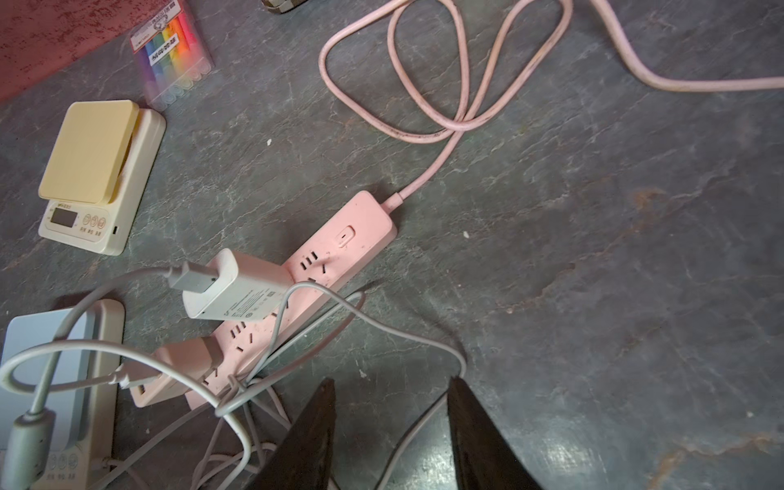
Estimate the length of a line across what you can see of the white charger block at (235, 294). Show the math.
Physical size ≈ 4.8 cm
Edge pixels: (228, 319), (248, 254)
Size in pixels = √((248 - 228)² + (319 - 254)²) = 68 px
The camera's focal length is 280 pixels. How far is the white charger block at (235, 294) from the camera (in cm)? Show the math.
Distance from the camera = focal length · physical size / size in pixels = 280 · 4.8 / 68 = 19.8 cm
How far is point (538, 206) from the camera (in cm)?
22.1
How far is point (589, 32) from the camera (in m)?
0.24
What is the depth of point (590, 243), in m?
0.21
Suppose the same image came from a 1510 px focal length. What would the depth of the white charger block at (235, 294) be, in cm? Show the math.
Distance from the camera = focal length · physical size / size in pixels = 1510 · 4.8 / 68 = 106.6 cm
